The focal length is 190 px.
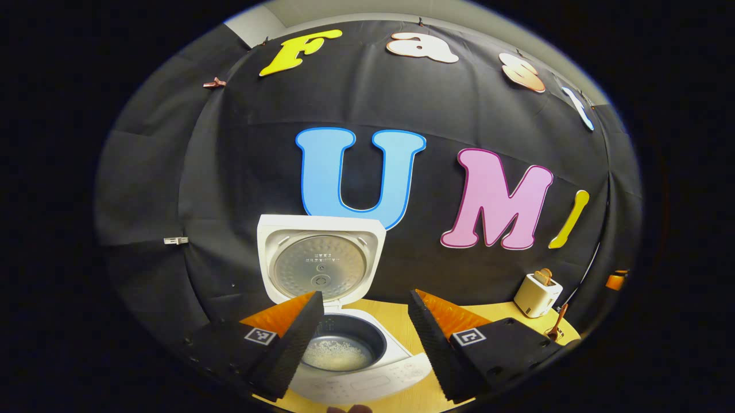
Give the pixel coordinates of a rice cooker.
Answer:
(344, 350)

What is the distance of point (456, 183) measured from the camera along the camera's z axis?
0.431 metres

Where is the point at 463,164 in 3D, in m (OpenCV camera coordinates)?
(0.245, -0.133, 0.406)

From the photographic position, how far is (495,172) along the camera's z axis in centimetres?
39.3

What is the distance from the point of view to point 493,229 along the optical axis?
0.449 metres

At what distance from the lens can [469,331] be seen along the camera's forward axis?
6.2 centimetres

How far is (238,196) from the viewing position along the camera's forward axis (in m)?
0.525

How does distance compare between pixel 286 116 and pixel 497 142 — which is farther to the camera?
pixel 286 116

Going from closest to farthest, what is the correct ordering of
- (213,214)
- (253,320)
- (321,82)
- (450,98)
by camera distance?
(253,320), (450,98), (321,82), (213,214)

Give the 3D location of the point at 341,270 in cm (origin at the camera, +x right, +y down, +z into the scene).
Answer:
(-5.4, 14.4, 36.9)

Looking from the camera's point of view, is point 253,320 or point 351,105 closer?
point 253,320

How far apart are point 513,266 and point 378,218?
0.547 m

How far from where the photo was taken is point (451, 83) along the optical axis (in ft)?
1.154

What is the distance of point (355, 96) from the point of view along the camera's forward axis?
15.86 inches

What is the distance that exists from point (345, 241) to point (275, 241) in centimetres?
13.0

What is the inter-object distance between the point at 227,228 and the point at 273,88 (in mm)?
585

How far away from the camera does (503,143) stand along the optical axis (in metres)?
0.366

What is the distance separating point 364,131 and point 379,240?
30.1 cm
